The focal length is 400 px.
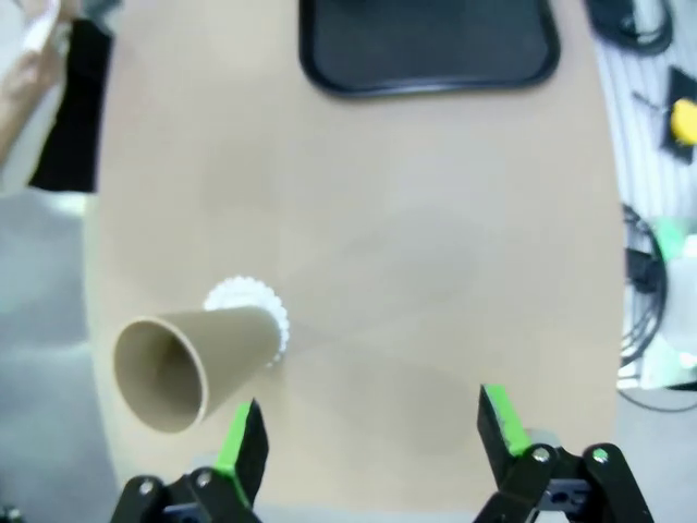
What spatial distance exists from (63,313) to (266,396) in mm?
1671

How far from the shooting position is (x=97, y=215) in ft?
1.438

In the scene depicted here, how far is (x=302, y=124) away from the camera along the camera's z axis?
1.237ft

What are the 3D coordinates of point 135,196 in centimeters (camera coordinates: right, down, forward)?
(-25.1, -8.5, 42.2)

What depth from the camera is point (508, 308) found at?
344 mm

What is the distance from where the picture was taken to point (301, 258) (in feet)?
1.255

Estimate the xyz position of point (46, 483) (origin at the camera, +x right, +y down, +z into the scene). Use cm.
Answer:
(-142.5, 102.0, 128.4)

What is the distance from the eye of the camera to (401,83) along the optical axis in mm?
353

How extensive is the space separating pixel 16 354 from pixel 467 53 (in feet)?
6.670

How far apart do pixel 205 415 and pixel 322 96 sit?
12.09 inches

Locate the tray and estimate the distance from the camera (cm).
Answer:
[430,49], 34.6 cm

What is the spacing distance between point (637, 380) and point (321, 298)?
439 mm

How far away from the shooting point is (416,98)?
354mm

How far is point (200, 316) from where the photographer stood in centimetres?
27.8

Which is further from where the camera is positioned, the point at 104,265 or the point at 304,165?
the point at 104,265

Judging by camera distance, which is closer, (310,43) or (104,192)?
(310,43)

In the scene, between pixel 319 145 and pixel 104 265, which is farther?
pixel 104 265

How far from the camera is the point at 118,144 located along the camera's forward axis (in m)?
0.428
